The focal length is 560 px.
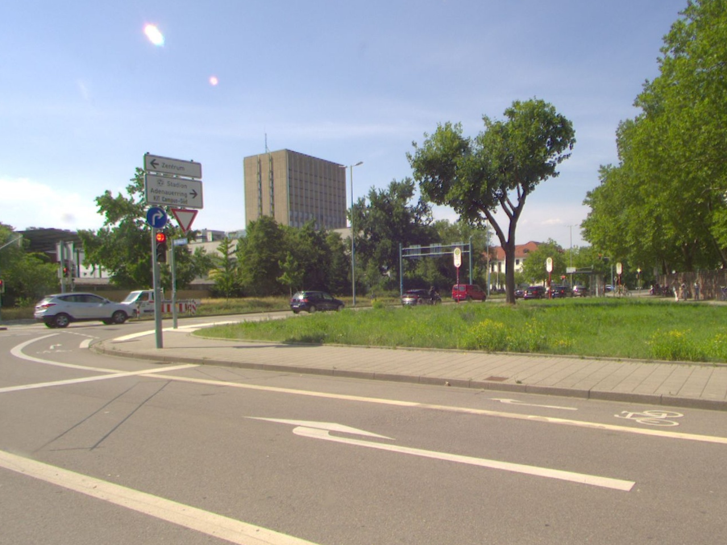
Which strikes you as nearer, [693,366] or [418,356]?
[693,366]

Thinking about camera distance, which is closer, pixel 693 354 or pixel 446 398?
pixel 446 398

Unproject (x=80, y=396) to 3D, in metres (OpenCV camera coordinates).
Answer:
(-4.47, 1.91, 9.24)

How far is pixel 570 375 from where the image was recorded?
30.4 feet

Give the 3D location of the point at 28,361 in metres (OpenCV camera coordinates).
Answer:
(-8.32, 2.15, 14.66)

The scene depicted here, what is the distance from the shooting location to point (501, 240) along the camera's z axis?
29.6 meters

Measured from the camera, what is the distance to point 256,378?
35.6ft

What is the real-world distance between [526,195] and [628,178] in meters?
16.6

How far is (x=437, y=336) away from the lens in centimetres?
1368

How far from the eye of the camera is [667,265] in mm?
63234

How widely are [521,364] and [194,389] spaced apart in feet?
19.9

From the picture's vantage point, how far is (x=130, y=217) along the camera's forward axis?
199 feet

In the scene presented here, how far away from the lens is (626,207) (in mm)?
46572

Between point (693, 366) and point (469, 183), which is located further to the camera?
point (469, 183)

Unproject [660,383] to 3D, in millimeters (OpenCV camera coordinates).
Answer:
(4692, 1682, 8373)

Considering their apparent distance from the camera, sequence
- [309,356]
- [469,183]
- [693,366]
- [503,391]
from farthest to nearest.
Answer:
[469,183]
[309,356]
[693,366]
[503,391]

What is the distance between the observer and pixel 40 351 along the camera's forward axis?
56.2 feet

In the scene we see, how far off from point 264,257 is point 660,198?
159 feet

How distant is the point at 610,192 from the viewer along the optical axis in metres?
49.2

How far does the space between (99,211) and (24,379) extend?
51.4m

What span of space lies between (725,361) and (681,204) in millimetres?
28995

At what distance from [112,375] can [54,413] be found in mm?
3876

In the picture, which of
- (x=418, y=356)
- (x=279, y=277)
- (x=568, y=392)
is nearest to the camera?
(x=568, y=392)
